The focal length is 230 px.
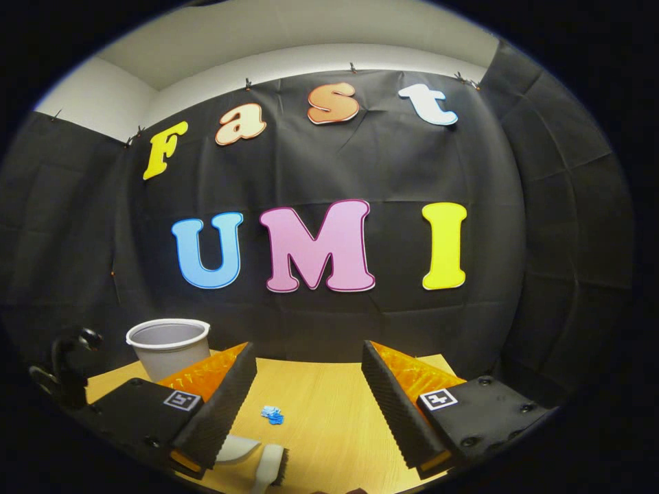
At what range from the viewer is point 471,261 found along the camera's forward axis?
581 millimetres

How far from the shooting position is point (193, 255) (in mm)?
660

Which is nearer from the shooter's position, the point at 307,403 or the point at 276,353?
the point at 307,403

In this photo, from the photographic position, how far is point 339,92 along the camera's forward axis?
0.603 m

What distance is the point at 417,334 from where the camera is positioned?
604 millimetres

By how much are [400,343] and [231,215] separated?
71.2 centimetres

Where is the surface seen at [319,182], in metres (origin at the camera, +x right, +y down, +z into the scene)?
(-0.026, -0.214, 0.613)

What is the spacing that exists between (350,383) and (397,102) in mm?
1032

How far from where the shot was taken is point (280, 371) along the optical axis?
0.575 m

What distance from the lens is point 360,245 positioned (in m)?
0.605

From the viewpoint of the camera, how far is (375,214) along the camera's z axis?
0.602m

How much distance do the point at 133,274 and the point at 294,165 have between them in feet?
2.877

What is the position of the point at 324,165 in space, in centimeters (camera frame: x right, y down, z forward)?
(-1.0, -27.6, 61.1)

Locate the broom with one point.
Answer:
(270,467)

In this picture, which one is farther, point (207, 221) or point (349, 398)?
point (207, 221)

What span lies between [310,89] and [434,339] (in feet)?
3.541

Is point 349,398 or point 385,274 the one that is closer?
point 349,398

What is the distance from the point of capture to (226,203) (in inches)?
25.47
